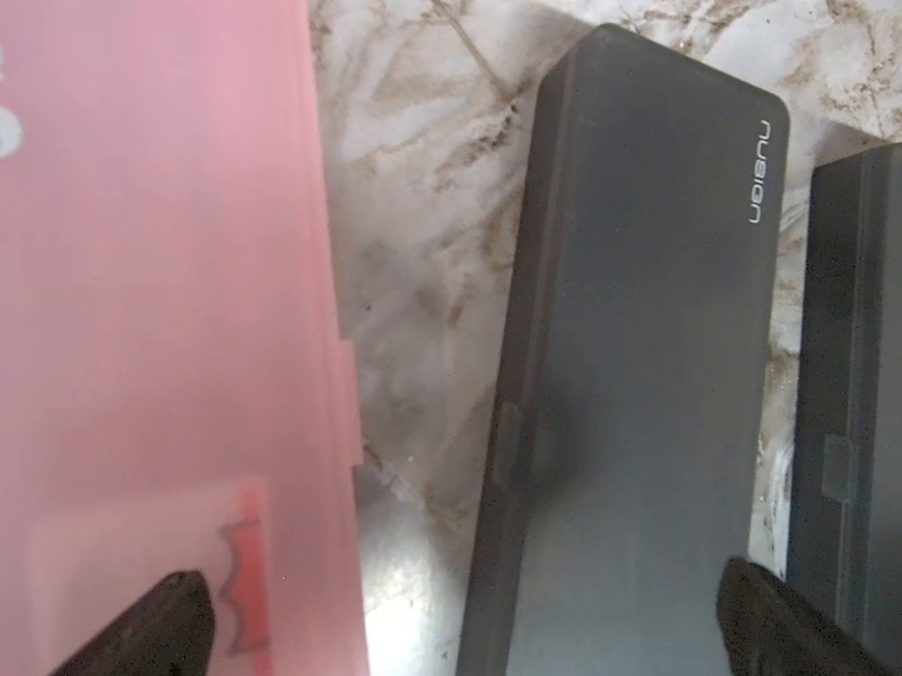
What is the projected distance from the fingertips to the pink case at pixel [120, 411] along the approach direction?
0.013 metres ahead.

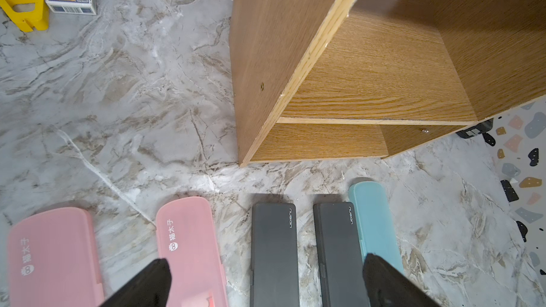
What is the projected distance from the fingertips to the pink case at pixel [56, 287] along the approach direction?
0.079 metres ahead.

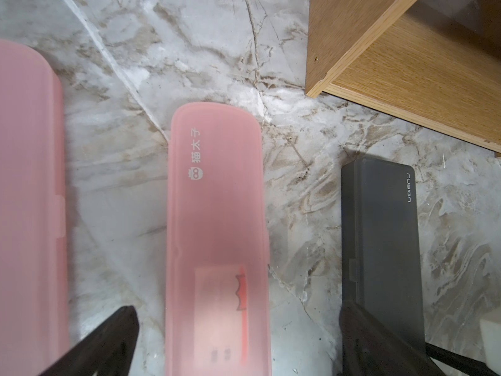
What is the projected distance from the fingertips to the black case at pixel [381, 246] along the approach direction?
0.086 metres ahead.

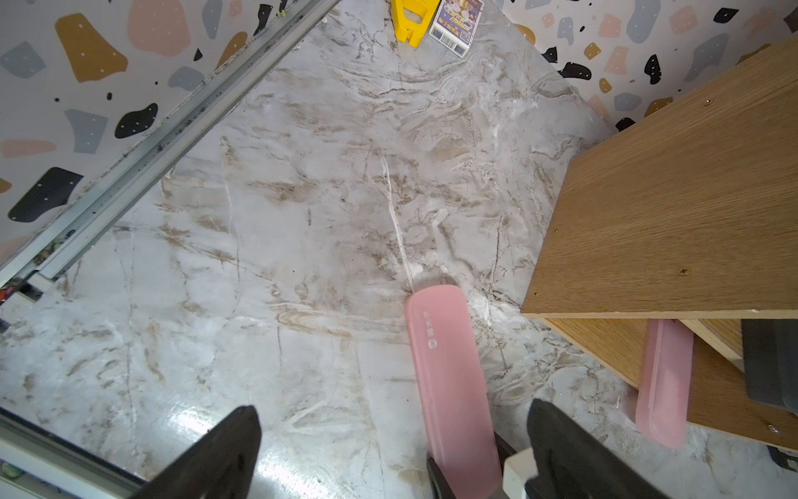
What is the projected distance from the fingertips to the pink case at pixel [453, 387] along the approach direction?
0.147 metres ahead.

